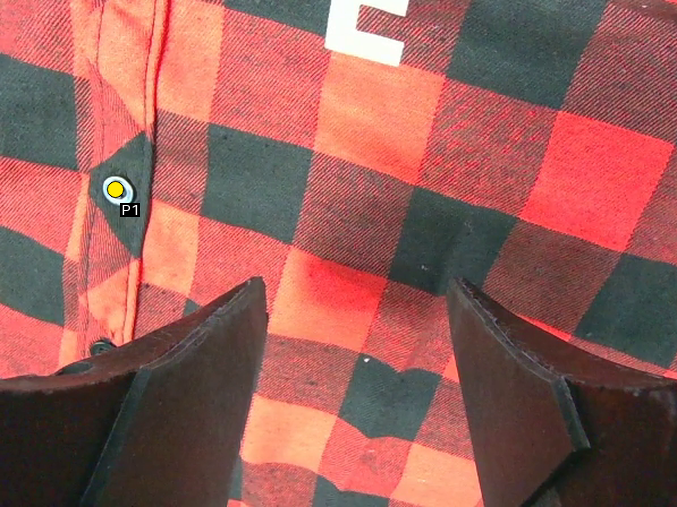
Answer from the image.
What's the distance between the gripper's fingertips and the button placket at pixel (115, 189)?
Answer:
4.3 in
